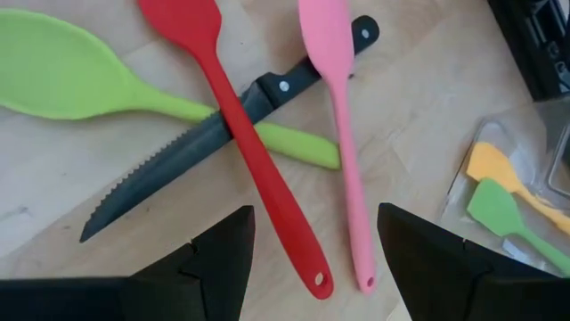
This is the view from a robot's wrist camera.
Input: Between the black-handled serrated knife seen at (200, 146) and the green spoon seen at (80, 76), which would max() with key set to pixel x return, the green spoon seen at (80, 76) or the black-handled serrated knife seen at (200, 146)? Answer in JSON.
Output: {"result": "the black-handled serrated knife"}
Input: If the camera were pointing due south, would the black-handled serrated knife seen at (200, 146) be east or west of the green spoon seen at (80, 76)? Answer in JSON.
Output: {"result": "west"}
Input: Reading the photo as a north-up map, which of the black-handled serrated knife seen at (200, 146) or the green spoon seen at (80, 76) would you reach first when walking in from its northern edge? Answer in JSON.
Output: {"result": "the green spoon"}
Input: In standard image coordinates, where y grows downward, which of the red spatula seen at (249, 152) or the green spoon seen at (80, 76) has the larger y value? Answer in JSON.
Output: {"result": "the red spatula"}
